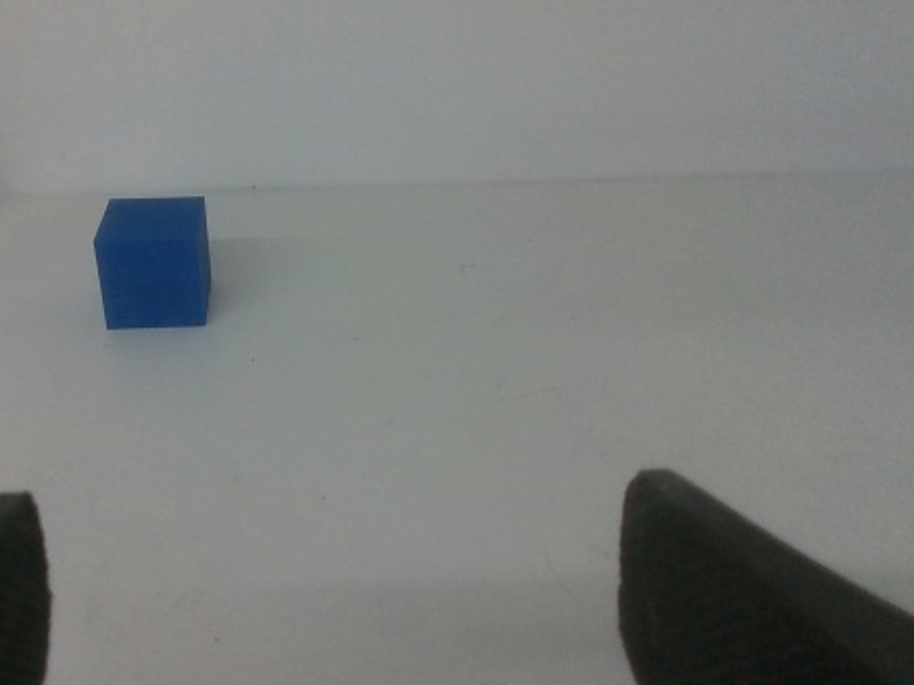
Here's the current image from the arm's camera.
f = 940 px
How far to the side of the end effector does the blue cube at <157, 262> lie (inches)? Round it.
About 3 inches to the left, I think.
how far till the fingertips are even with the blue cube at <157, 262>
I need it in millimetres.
Approx. 349 millimetres.
